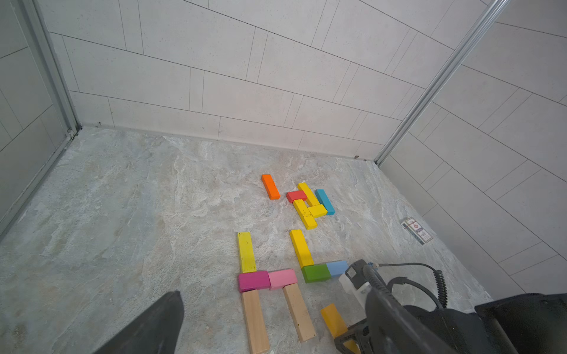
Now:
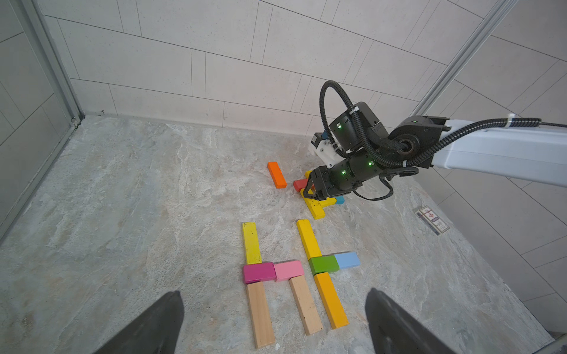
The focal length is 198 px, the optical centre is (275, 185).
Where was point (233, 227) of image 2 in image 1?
[228, 236]
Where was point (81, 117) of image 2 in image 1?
[78, 128]
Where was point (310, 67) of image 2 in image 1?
[302, 87]
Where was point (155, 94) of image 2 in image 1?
[153, 107]
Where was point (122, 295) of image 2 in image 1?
[117, 304]
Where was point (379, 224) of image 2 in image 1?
[367, 234]
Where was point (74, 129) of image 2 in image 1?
[70, 139]
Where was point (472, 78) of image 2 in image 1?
[446, 100]
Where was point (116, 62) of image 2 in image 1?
[117, 77]
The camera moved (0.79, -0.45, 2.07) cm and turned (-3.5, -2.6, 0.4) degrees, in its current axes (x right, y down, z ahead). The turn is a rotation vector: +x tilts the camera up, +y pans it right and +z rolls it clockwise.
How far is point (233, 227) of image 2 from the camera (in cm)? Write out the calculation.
Same point in image 1: (228, 236)
Lens distortion: small
With the camera's turn undone = (228, 236) rotated by (3.5, 2.6, -0.4) degrees = (238, 223)
Shift in x = 238 - 233 = 5 px, too small to triangulate
Depth ≈ 42.1 cm
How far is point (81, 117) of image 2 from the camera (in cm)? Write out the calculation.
Same point in image 1: (78, 128)
Lens distortion: small
With the camera's turn undone = (78, 128) rotated by (3.5, 2.6, -0.4) degrees = (91, 119)
Shift in x = 91 - 81 = 10 px
Pixels from centre = 91 - 275 = -184 px
Depth = (focal length × move right - pixels from centre × move ahead) / shift = (198 × 0.79 - (-184) × 2.07) / 10 = (156.42 - (-380.88)) / 10 = 537.3 / 10 = 53.7 cm
